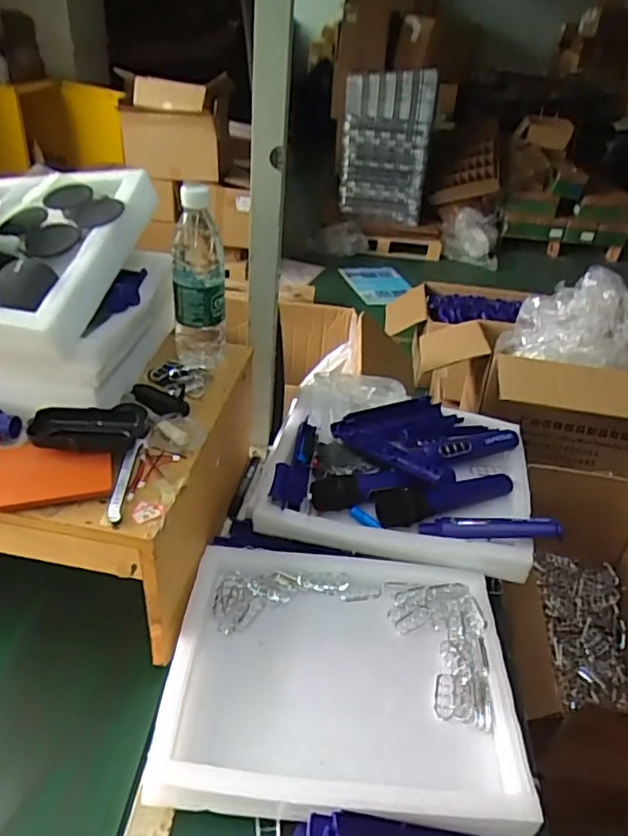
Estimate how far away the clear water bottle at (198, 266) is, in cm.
75.7
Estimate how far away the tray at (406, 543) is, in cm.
86.5
